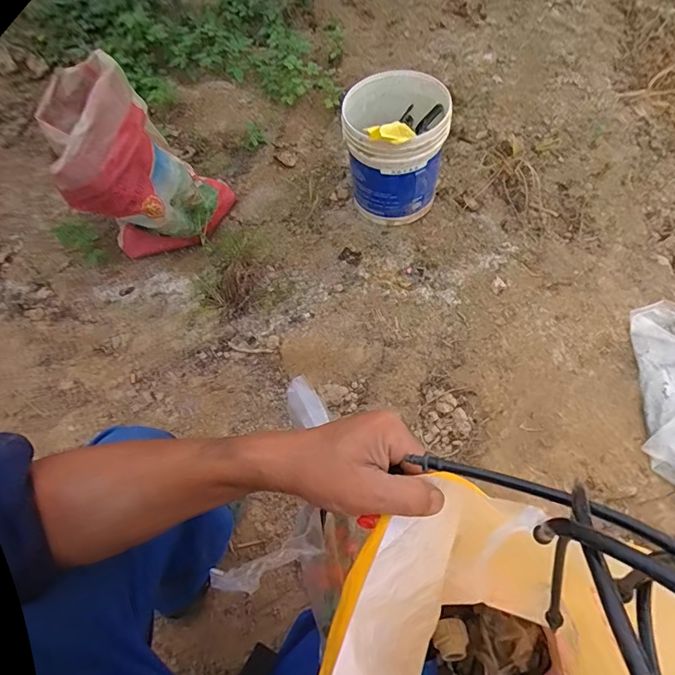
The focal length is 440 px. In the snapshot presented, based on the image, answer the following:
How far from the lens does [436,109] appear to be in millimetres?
1029

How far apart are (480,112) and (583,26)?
2.153ft

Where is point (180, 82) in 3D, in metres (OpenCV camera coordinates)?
(-0.471, -0.766, 1.309)

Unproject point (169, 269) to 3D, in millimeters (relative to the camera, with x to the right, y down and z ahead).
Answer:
(-428, -173, 1111)

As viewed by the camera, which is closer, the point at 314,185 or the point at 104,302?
the point at 104,302

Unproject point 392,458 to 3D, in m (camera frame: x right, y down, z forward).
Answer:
(0.038, 0.084, 0.302)

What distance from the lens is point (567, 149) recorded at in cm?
128.7

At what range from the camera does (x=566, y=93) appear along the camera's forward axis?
1421 millimetres

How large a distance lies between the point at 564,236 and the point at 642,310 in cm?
27.6

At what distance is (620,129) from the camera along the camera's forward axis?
4.313 feet

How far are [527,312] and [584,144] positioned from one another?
0.652 meters

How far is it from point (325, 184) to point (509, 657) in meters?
1.153

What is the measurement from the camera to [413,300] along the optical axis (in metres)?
1.065

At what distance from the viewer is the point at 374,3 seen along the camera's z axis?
1797 mm

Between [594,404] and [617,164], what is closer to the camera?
[594,404]

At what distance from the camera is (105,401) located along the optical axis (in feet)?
3.133

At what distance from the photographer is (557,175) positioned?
124.6 cm

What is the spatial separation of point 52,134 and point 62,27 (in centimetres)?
78.5

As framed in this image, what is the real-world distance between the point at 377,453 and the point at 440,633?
527mm

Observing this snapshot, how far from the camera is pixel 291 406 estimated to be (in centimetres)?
41.1

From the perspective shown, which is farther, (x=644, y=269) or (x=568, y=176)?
(x=568, y=176)

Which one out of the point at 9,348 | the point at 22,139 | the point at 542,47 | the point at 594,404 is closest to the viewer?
the point at 594,404

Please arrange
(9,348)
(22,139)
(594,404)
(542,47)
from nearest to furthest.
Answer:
(594,404)
(9,348)
(22,139)
(542,47)
